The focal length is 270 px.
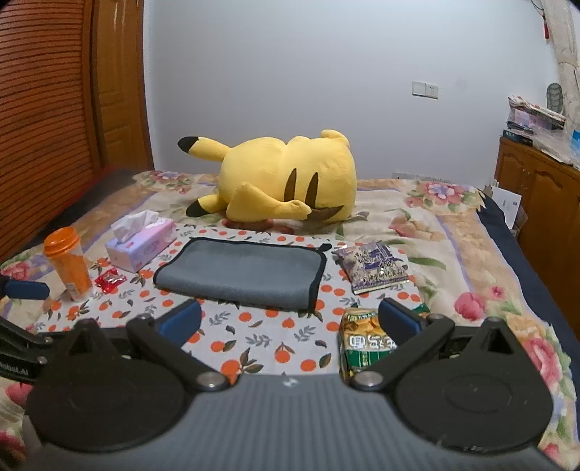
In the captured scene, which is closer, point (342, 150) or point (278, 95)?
point (342, 150)

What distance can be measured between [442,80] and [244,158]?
144.3 centimetres

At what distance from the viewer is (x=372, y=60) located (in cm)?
132.5

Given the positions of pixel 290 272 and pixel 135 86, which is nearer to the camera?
pixel 290 272

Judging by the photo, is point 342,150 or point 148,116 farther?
point 148,116

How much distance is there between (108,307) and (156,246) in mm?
190

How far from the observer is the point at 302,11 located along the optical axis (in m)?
1.234

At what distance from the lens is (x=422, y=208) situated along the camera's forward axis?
0.810m

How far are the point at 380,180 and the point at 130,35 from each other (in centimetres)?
200.7

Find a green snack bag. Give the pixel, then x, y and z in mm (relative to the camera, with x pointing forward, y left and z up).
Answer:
(362, 340), at (320, -92, -132)

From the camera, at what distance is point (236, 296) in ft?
1.428

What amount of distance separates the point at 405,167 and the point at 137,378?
182.1 centimetres

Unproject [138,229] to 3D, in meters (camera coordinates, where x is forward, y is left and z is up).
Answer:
(0.529, 0.339, 0.020)

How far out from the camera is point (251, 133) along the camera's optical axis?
5.621 feet

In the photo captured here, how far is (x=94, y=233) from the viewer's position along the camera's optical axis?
63.7cm

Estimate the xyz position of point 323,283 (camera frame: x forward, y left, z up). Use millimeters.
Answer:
(485, -59, -83)

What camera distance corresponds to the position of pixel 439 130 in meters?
1.439

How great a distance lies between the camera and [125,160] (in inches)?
63.56
